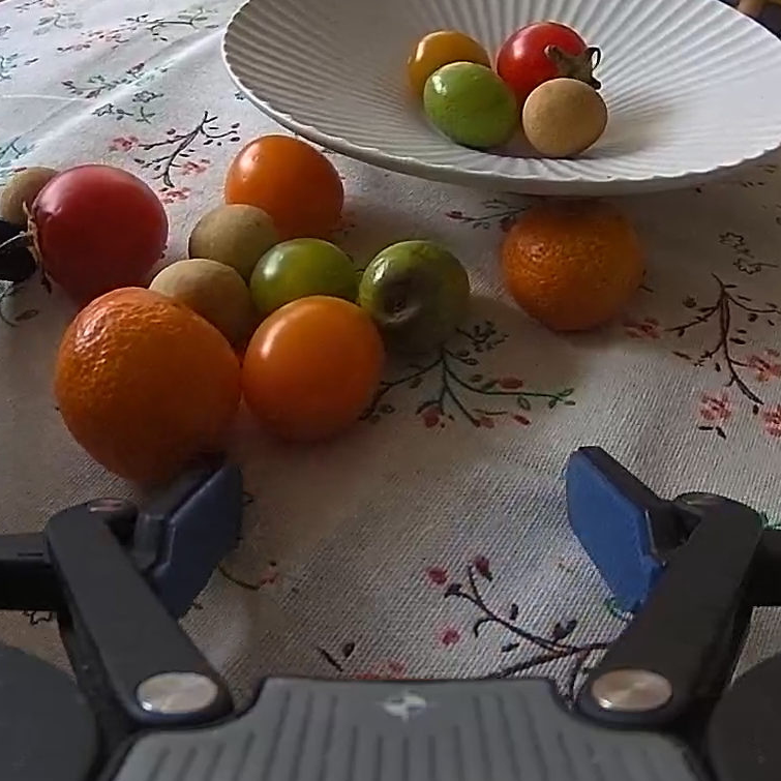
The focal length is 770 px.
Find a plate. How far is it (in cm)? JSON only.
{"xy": [704, 92], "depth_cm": 26.2}
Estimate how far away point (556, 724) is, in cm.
5.1
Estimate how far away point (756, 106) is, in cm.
23.6
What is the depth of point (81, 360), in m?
0.15
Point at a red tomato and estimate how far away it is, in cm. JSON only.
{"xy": [95, 218], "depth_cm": 19.7}
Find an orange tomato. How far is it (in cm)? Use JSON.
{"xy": [313, 359], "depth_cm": 16.3}
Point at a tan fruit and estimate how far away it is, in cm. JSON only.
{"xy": [566, 116], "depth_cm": 23.7}
